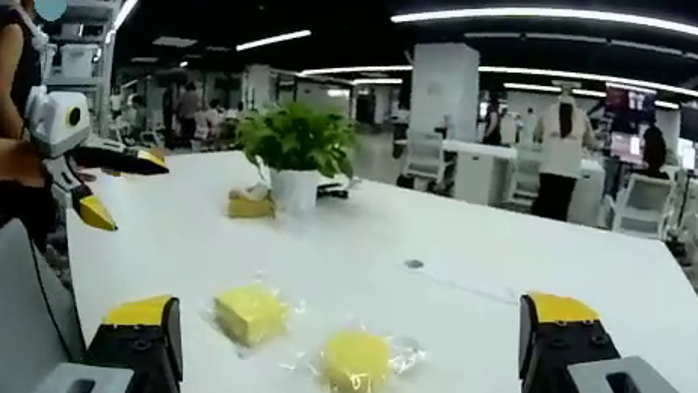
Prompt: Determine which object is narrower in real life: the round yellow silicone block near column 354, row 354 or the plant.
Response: round yellow silicone block

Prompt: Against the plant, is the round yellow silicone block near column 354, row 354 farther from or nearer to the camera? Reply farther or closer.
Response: closer

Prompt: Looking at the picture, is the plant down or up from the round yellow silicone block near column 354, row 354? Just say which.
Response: up

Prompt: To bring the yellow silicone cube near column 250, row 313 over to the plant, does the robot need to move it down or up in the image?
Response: up

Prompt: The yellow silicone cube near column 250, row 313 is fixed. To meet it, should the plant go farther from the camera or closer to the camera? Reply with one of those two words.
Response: closer

